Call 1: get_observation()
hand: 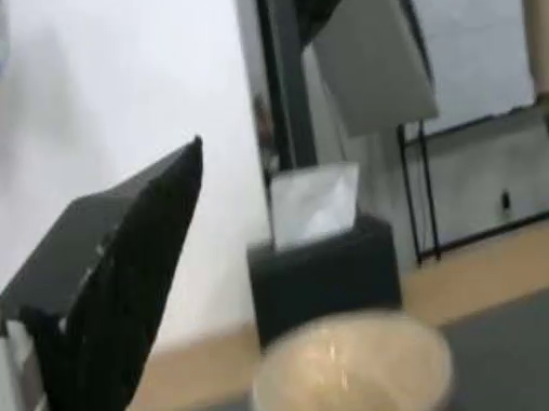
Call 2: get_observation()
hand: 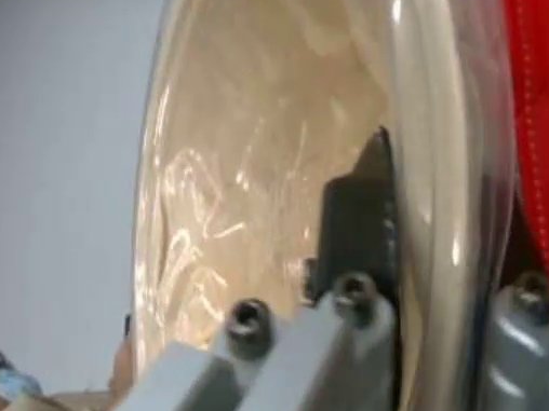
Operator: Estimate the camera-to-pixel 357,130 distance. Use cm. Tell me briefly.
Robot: 15.2 cm, roughly.
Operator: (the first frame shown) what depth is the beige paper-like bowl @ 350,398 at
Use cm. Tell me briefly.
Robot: Looks like 45.9 cm.
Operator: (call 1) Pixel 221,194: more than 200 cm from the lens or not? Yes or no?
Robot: No
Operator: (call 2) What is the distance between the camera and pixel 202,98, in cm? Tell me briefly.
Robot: I'd say 18.5 cm.
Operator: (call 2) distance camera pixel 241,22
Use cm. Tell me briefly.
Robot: It's about 16.6 cm away.
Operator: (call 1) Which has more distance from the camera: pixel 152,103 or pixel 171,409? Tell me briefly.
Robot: Pixel 152,103 is the more distant one.
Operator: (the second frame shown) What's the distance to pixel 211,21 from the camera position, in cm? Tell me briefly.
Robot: The depth is 17.3 cm.
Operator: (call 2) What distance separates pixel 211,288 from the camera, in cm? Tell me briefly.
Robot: The camera is 19.1 cm from pixel 211,288.
